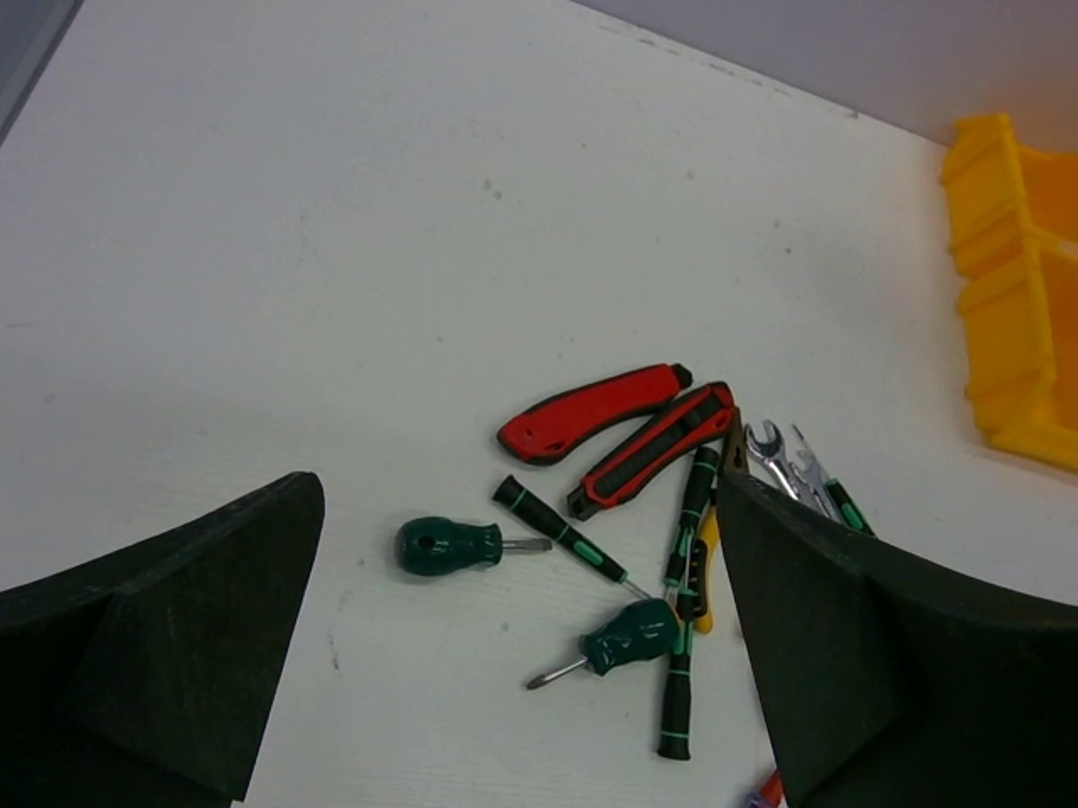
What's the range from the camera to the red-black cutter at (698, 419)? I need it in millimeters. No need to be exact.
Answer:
455 mm
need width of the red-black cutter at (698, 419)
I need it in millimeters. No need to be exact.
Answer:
30 mm
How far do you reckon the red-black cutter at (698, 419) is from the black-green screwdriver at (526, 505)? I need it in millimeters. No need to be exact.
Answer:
139 mm
